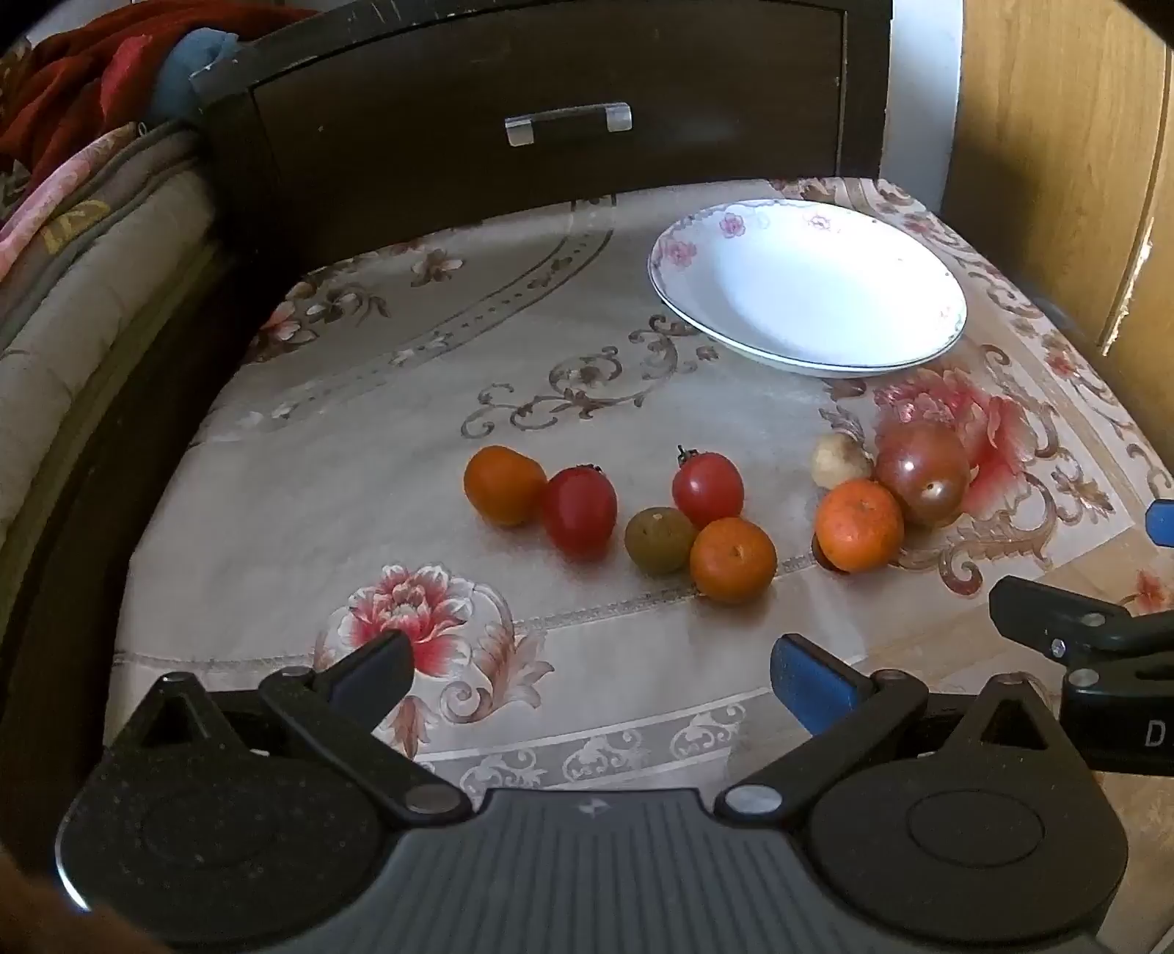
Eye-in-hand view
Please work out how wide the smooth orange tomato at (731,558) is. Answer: 3.1 centimeters
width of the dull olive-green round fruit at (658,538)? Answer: 2.5 centimeters
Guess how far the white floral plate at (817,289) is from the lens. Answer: 29.6 centimeters
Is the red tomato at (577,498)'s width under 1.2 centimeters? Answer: Nope
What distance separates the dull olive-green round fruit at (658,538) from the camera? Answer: 19.6 centimeters
